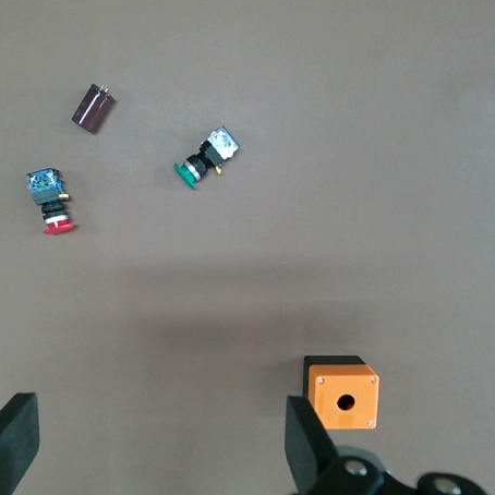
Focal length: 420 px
the dark maroon cylinder sideways correction (cm; positive means right): -10.4
EE vertical move in image to aim at the dark maroon cylinder: up
approach-axis distance from the gripper tips to the dark maroon cylinder (cm): 37.0
